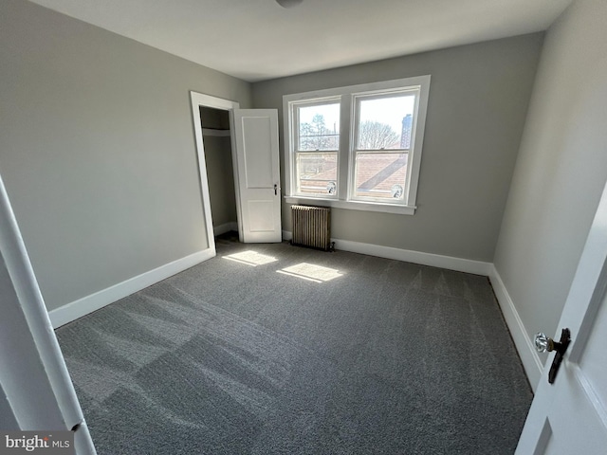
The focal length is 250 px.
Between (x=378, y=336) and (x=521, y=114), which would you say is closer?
(x=378, y=336)

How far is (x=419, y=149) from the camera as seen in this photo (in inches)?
116

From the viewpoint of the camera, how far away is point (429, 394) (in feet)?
4.98

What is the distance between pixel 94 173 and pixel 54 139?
0.36 m

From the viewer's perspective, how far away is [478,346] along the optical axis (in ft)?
6.19

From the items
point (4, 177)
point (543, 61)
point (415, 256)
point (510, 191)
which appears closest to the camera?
point (4, 177)

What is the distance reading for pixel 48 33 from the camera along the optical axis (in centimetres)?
190

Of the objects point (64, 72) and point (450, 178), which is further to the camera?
point (450, 178)

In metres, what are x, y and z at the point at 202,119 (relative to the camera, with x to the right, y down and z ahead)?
(-1.69, -1.80, 4.12)

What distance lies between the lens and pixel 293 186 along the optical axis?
157 inches

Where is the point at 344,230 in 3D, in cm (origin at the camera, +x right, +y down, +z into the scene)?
(62, 5, 371)

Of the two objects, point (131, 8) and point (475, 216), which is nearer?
point (131, 8)

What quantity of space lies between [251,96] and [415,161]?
2.68 meters

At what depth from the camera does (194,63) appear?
296cm

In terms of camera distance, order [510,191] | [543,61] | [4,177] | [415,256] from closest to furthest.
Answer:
1. [4,177]
2. [543,61]
3. [510,191]
4. [415,256]

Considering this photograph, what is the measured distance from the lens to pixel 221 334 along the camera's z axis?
2047 millimetres

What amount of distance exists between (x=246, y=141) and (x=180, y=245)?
175 cm

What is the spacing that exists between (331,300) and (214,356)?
119cm

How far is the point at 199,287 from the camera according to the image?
2.76 metres

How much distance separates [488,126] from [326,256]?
2411 mm

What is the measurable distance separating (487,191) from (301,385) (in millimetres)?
2755

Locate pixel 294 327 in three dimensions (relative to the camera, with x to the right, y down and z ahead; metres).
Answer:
(-0.08, 0.86, 2.12)

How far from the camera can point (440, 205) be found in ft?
9.87
